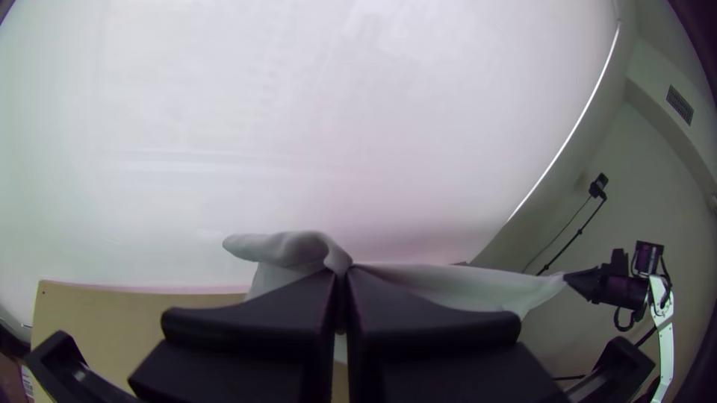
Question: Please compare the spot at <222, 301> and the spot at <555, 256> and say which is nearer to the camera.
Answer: spot at <222, 301>

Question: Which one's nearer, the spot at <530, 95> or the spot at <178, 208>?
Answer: spot at <178, 208>

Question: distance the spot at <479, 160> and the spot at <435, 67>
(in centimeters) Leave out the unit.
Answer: 28.0

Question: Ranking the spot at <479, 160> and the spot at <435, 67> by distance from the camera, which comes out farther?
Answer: spot at <479, 160>

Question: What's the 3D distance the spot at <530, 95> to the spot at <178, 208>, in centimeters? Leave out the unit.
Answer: 70.3

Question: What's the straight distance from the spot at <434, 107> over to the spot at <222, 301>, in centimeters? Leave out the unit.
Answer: 49.6

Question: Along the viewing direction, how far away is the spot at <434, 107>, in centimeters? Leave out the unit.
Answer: 36.0

